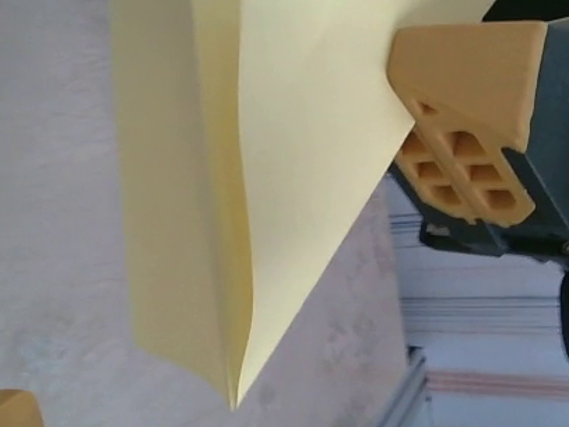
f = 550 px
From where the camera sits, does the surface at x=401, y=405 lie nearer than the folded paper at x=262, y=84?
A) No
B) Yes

A)

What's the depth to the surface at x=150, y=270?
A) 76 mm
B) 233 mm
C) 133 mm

C)

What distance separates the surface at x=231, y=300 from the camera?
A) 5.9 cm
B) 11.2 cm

B)

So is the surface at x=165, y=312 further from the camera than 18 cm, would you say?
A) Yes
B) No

B)

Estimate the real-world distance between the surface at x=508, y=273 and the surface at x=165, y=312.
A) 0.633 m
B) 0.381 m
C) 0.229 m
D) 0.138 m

A)

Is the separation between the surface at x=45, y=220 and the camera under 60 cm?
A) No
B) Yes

B)

